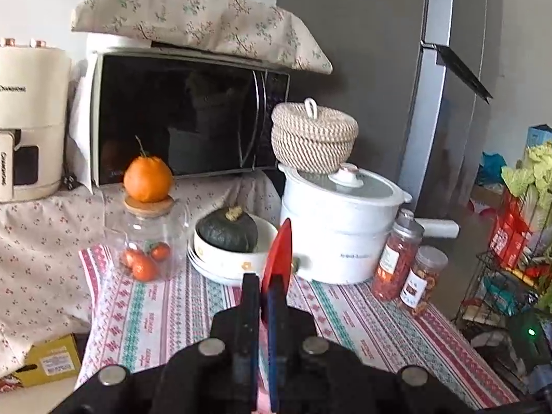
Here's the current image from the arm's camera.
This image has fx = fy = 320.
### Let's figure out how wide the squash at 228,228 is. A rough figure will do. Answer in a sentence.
I'd estimate 0.10 m.

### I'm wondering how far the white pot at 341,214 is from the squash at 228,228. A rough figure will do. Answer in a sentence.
I get 0.18 m.

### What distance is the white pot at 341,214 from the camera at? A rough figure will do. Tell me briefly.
Roughly 0.50 m.

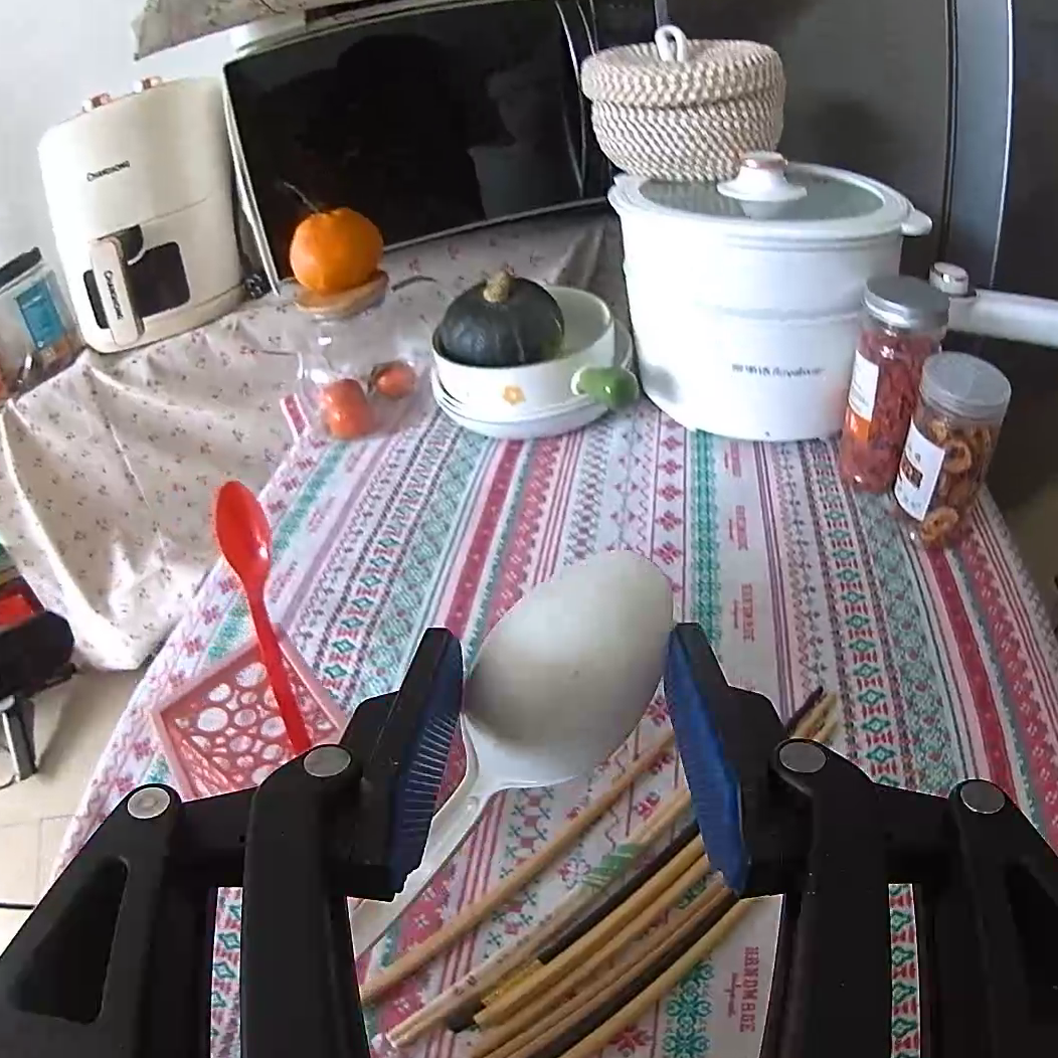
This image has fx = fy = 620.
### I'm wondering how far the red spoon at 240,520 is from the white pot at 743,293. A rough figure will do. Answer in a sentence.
I get 0.32 m.

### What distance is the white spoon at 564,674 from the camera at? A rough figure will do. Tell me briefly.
Roughly 0.11 m.

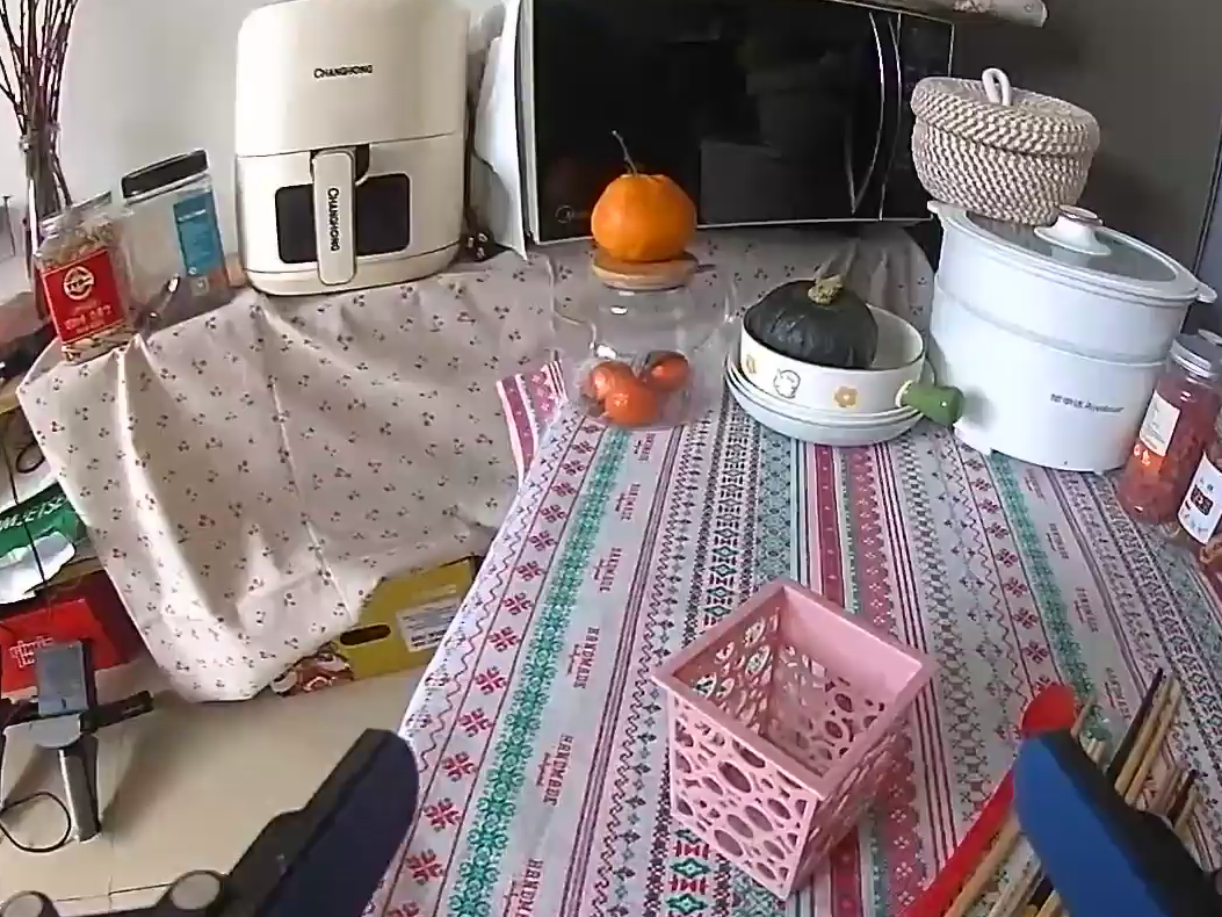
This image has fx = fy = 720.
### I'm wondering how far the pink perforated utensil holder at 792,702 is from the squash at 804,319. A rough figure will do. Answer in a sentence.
I get 0.31 m.

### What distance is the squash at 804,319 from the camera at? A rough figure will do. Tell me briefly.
Roughly 0.52 m.

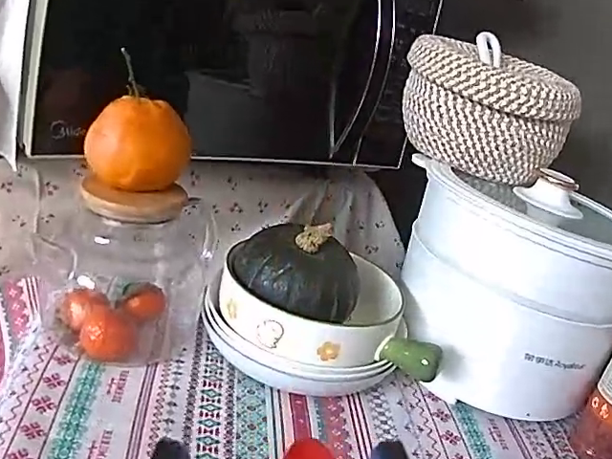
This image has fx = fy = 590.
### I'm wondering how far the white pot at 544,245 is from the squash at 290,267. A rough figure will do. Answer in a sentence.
I get 0.19 m.

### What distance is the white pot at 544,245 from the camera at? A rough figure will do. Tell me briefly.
Roughly 0.40 m.

